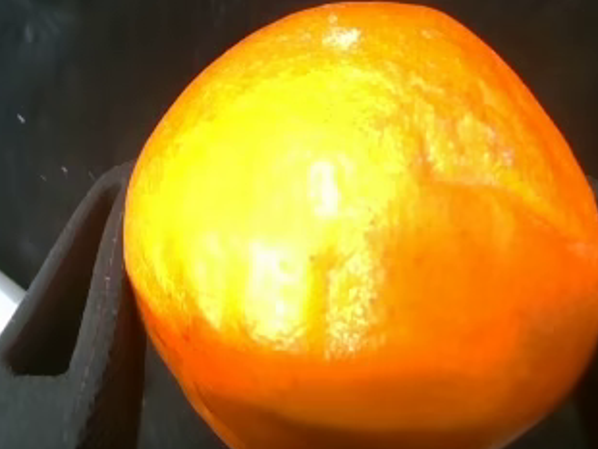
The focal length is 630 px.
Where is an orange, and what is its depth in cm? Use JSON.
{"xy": [369, 263], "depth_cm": 7.1}
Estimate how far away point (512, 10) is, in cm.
14.4
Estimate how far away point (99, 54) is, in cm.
15.4
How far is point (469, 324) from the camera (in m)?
0.073
